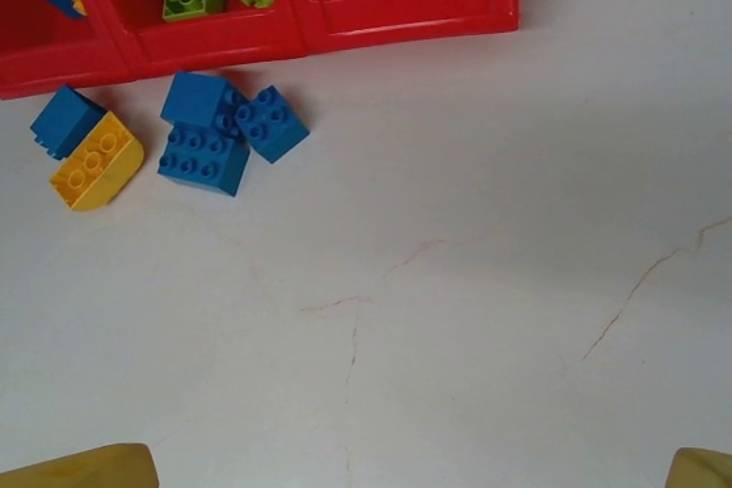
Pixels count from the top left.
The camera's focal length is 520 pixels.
A speaker who always confuses left and right asks for 'the left one' of the chunky blue plastic brick @ (273, 130) and the yellow brick @ (105, 162) in this picture. Which do they actually want, the yellow brick @ (105, 162) or the chunky blue plastic brick @ (273, 130)?
the chunky blue plastic brick

Seen through the back of a slide of this image, which side holds the yellow brick @ (105, 162), right or left?
right

Suppose a hand presses on the camera-view left side of the chunky blue plastic brick @ (273, 130) and shoves it sideways; will the chunky blue plastic brick @ (273, 130) go toward the gripper or away from the gripper?
toward the gripper

